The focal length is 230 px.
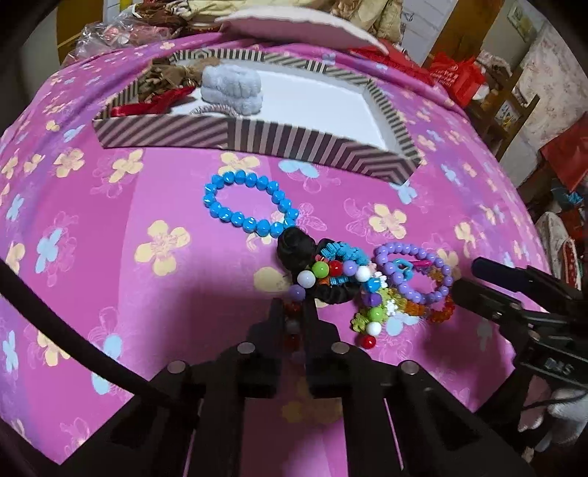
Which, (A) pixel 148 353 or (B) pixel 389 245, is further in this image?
(B) pixel 389 245

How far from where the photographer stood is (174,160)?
167mm

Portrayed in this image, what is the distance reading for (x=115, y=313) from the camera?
0.345 ft

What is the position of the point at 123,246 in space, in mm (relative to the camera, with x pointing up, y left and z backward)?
(0, 120, -125)

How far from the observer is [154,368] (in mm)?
99

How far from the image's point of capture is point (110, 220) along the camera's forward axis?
130 mm

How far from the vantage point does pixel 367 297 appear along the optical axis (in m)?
0.13

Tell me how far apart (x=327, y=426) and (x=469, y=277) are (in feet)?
0.66

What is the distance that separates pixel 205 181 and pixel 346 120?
197 mm

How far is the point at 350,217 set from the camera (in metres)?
0.18

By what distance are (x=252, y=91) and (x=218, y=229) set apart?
0.491 feet

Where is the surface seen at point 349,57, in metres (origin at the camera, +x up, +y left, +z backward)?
(0.457, -0.132, -0.389)

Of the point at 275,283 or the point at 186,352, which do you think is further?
the point at 275,283

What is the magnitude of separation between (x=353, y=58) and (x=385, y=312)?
0.57m

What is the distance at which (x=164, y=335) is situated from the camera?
110mm

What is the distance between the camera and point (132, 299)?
0.371 ft

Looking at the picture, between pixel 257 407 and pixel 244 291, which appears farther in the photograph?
pixel 244 291
